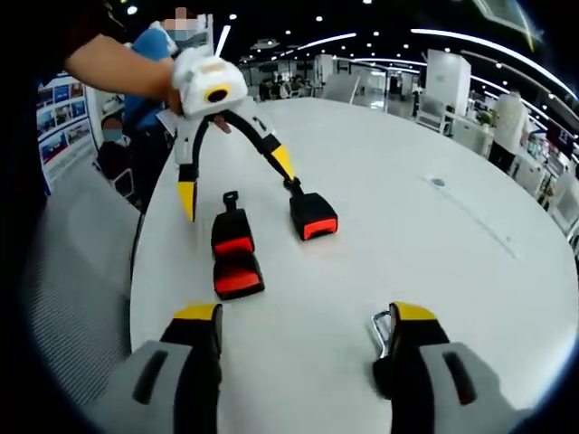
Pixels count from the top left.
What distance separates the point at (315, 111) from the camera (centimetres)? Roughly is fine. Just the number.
91
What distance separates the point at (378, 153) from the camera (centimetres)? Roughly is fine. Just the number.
46
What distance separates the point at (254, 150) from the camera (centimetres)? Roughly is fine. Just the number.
50
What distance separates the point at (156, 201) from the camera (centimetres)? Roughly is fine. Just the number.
35
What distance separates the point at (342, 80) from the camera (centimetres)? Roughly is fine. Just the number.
131
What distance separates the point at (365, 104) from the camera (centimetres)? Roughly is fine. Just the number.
466
